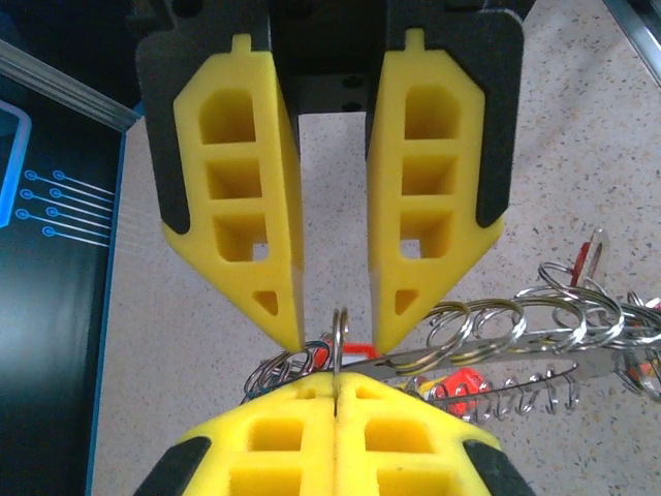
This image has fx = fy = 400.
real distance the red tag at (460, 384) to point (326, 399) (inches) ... 8.6
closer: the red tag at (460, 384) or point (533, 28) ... red tag at (460, 384)
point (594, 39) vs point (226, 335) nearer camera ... point (594, 39)
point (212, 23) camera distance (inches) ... 3.0
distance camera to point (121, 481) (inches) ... 19.3
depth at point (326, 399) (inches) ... 3.0
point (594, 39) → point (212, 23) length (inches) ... 12.5
